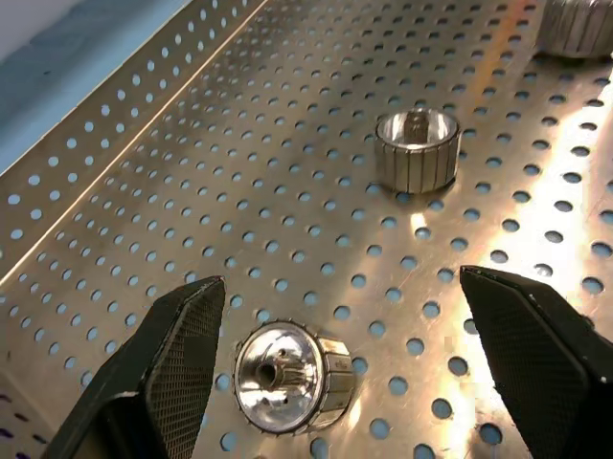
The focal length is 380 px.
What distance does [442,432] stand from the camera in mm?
125

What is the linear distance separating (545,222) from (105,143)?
0.265 meters

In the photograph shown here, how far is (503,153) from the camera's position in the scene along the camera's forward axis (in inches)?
7.14

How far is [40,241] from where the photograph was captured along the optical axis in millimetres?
237

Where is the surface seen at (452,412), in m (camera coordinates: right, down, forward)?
(0.051, 0.062, 0.128)

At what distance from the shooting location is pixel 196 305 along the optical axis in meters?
0.084

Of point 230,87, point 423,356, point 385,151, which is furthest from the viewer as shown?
point 230,87

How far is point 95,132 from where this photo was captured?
0.813ft

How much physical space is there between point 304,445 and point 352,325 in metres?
0.048

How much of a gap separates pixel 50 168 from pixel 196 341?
21.2 centimetres

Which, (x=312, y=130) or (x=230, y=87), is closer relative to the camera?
(x=312, y=130)

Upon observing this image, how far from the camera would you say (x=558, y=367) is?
0.213ft

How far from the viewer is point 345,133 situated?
22.3 cm

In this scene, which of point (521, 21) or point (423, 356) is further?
point (521, 21)

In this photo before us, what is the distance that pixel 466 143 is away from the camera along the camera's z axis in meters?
0.189

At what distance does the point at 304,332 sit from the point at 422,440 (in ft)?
0.178

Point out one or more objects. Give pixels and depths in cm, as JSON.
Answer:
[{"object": "roller", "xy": [292, 378], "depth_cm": 12.3}]

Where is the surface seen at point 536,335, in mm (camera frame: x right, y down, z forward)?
(44, 20, 71)
